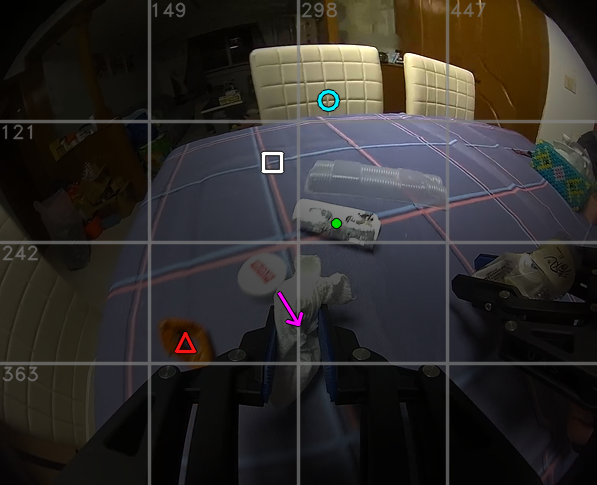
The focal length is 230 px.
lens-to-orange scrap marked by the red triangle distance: 14.9 cm
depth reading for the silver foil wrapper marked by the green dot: 18.8 cm
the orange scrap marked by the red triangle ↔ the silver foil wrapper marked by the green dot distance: 15.4 cm
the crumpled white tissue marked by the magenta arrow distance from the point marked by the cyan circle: 67.1 cm
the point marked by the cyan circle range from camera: 56.3 cm
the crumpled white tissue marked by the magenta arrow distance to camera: 10.6 cm
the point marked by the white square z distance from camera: 31.7 cm
